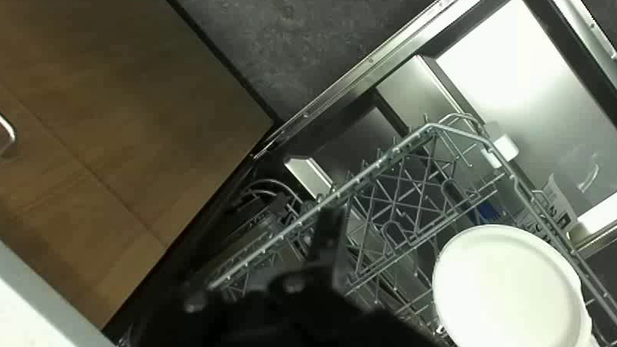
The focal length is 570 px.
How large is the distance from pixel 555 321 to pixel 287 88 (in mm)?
843

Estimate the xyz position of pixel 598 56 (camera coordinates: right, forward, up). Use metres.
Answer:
(0.512, 0.943, 0.208)

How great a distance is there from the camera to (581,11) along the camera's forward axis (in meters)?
0.925

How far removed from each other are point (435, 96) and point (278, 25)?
1.295 ft

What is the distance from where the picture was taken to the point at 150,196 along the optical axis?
2.337 ft

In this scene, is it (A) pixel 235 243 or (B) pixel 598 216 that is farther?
(B) pixel 598 216

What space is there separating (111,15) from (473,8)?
0.606 m

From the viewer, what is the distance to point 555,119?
39.99 inches

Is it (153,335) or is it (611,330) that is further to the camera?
(611,330)

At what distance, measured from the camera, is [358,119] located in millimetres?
1093

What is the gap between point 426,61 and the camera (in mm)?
1024

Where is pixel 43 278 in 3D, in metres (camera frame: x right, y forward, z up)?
(-0.219, 0.512, -0.087)

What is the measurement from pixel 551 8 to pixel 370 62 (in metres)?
0.340

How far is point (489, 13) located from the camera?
97.4 cm

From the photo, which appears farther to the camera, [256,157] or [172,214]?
[256,157]

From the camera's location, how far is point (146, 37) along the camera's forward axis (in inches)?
39.21

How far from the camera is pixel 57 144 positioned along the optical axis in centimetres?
64.0

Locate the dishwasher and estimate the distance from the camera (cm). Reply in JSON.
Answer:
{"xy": [544, 93], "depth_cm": 100.3}
